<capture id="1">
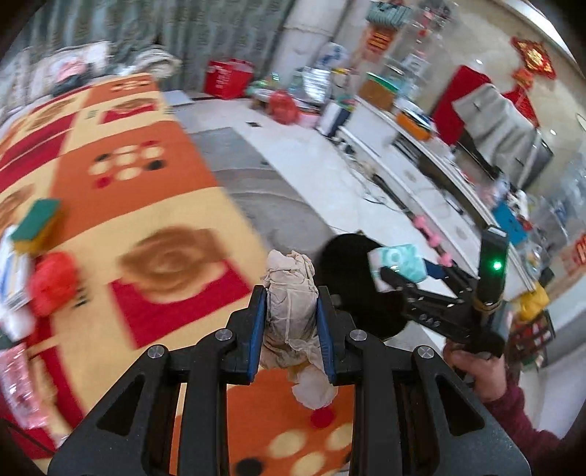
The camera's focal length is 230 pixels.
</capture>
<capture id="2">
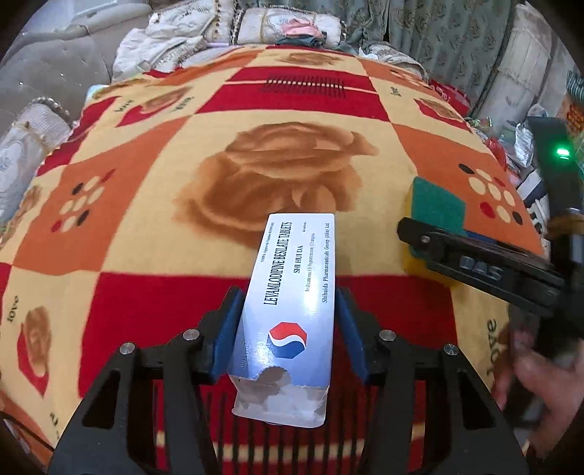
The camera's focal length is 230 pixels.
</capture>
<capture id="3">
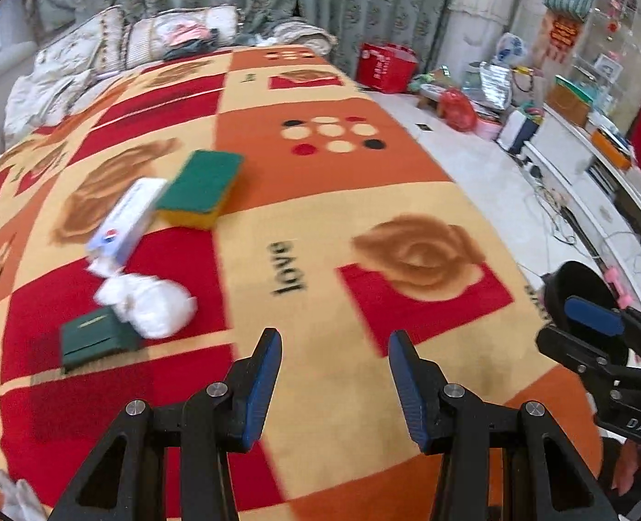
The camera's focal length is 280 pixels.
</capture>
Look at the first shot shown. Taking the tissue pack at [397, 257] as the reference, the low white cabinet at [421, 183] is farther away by 1.105 m.
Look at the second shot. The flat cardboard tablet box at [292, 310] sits 0.104 m from the camera.
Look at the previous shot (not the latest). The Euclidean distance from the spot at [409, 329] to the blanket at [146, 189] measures 0.276 m.
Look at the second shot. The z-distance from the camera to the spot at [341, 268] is 0.167 m.
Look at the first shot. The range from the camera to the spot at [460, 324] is 0.151 m.
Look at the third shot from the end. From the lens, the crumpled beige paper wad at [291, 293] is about 0.113 m away.
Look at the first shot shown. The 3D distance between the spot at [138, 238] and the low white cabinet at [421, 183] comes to 1.631 m.
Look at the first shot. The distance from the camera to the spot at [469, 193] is 1.074 m.
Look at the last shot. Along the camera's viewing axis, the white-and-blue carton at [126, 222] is 0.243 m out.
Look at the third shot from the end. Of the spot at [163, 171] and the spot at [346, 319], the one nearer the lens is the spot at [346, 319].
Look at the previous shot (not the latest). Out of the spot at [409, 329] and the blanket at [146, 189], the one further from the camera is the blanket at [146, 189].
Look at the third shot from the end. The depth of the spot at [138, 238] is 0.248 m.
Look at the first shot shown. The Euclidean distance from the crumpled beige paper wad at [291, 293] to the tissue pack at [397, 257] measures 0.199 m.
